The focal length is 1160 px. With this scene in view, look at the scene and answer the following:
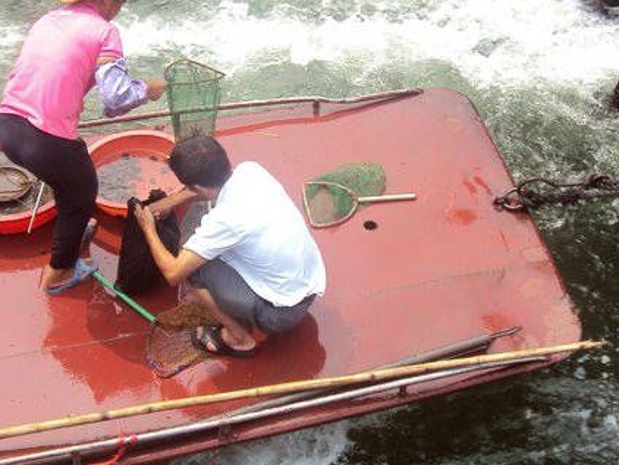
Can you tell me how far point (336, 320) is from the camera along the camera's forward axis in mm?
6584

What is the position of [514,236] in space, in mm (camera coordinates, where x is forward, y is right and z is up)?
(6997, 1237, -26)

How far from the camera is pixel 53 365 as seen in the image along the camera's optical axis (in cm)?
628

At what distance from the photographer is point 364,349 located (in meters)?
6.41

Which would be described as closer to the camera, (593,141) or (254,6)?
(593,141)

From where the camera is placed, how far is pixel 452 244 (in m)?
6.97

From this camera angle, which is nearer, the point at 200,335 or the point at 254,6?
the point at 200,335

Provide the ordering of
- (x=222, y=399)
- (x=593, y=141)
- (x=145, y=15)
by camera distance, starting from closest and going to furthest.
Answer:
(x=222, y=399) < (x=593, y=141) < (x=145, y=15)

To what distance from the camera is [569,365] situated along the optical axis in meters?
7.36

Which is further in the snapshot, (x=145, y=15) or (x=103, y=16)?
(x=145, y=15)

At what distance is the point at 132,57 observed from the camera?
10334mm

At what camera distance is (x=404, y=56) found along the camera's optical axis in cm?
1033

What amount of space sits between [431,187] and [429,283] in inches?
32.5

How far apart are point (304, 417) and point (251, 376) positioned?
0.42 m

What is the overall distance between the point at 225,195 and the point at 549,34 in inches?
212

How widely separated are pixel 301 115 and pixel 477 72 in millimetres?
2724

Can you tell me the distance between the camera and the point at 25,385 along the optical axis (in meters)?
6.18

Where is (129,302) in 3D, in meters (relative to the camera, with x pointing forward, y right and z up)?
(6.55, -1.01, -0.39)

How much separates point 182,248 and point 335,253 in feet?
3.64

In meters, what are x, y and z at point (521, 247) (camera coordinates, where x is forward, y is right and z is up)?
(6.94, 1.27, -0.09)

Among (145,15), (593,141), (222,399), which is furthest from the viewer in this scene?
(145,15)

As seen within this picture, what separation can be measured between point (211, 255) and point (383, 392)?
1156 mm

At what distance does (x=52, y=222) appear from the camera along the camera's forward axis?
704cm
